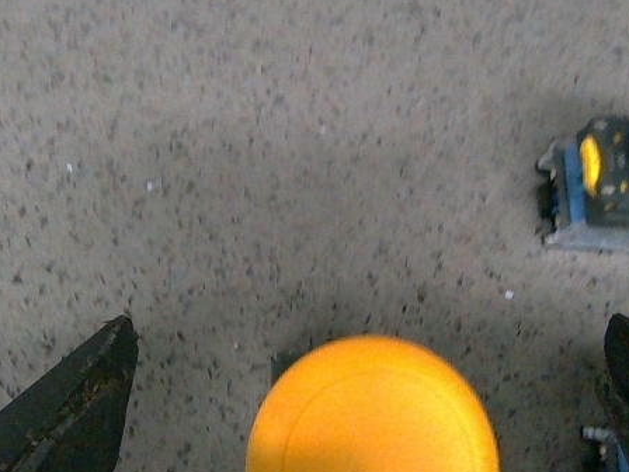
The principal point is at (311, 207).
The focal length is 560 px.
1. If the gripper had to move its fingertip point to the yellow button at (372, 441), what x, y, z displacement in metres along the camera axes (x right, y down, z forward) would that be?
0.000, 0.013, -0.020
